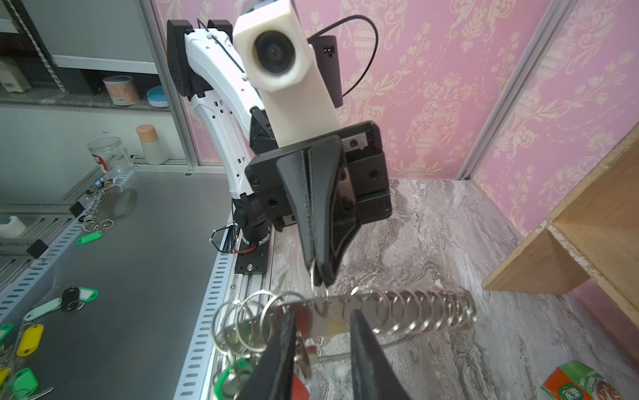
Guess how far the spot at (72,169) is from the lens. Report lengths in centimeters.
82.8 cm

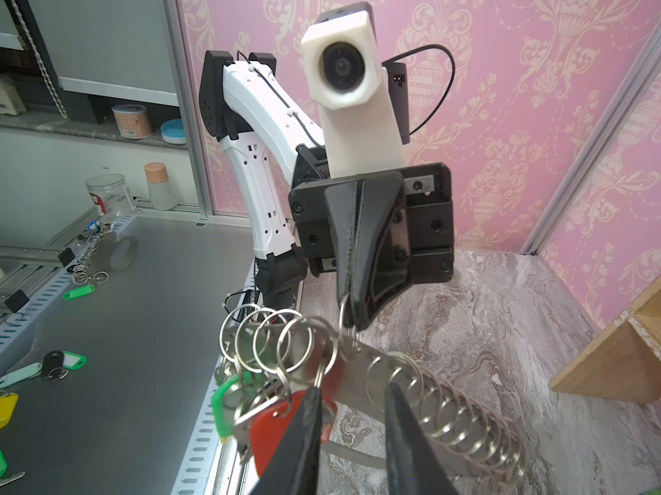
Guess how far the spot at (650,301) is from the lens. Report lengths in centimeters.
35.5 cm

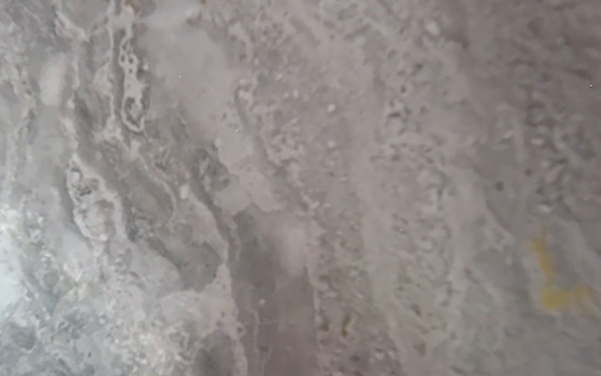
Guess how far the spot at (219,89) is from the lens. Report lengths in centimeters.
9.7 cm

